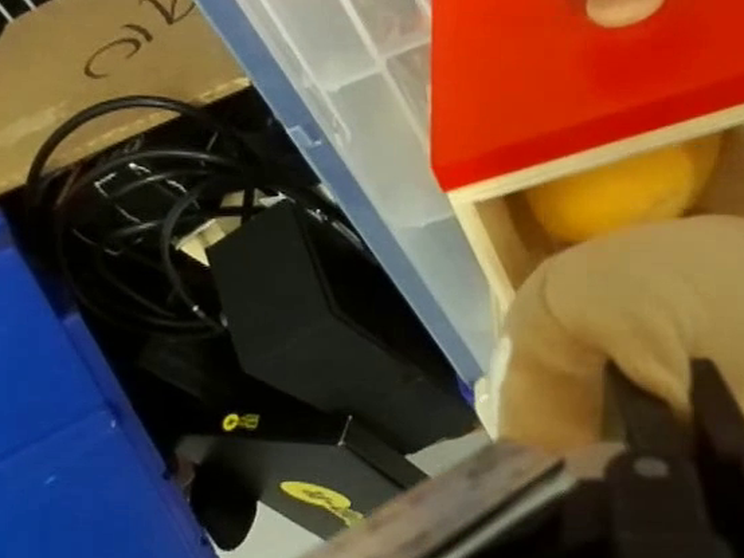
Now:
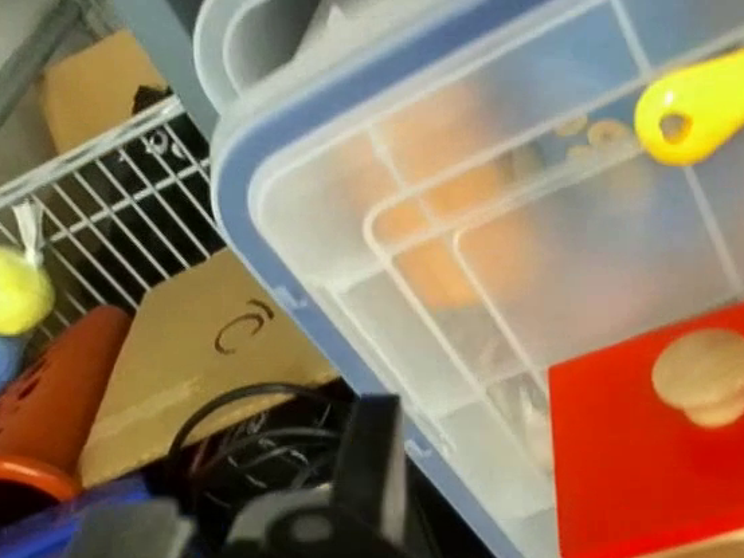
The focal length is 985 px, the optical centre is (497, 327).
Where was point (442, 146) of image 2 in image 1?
out of view
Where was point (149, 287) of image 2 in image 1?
[12, 18]
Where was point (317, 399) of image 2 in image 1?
[203, 121]
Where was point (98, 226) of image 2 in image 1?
out of view
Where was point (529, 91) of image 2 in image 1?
out of view
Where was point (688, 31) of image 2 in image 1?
out of view
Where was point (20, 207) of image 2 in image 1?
out of view
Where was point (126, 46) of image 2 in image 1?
out of view
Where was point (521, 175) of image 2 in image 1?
out of view
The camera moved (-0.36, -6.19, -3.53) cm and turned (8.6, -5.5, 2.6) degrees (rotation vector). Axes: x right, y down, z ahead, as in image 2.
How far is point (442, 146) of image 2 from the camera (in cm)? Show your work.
Match in image 1: out of view, so can't triangulate
Depth by eye ≈ 31.6 cm
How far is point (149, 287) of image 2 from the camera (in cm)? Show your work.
Match in image 1: (12, 18)
Lens distortion: small
Without the rotation = (12, 18) rotated by (-8.6, 5.5, -2.6) degrees = (129, 202)
Parallax in y = 202 - 287 = -85 px
Pixels from centre = 202 - 327 = -125 px
Depth = (focal length * move down - pixels from centre * move ahead) / parallax = (985 * (-6.19) - (-125) * (-3.53)) / (-85) = (-6097.15 - 441.25) / (-85) = -6538.4 / (-85) = 76.9 cm
